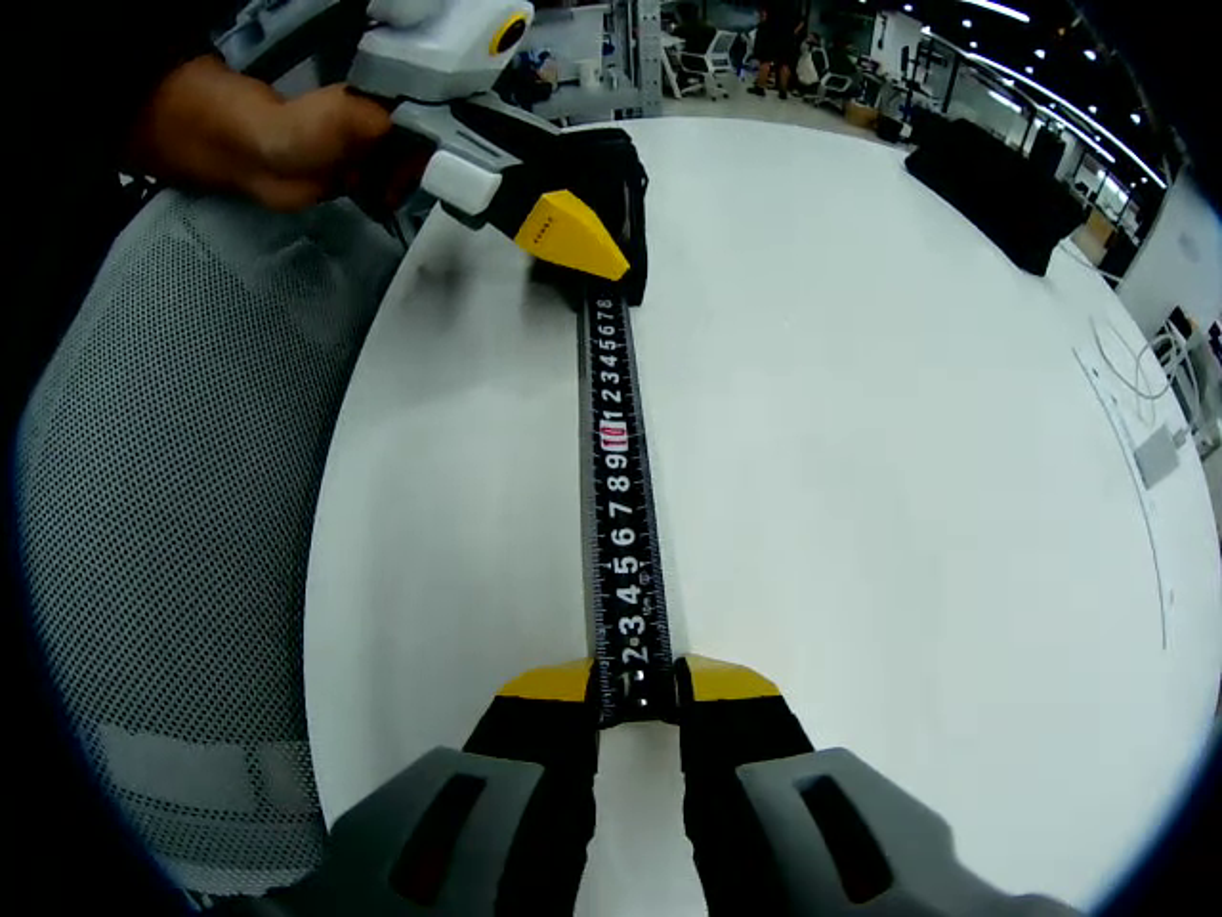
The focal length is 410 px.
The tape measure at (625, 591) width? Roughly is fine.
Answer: 2 cm
